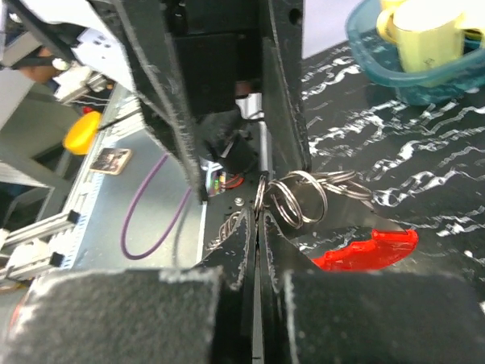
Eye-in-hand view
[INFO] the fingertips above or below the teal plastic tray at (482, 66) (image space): below
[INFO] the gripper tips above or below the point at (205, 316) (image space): above
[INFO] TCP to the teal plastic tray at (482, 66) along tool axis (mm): 293
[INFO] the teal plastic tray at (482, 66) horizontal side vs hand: right
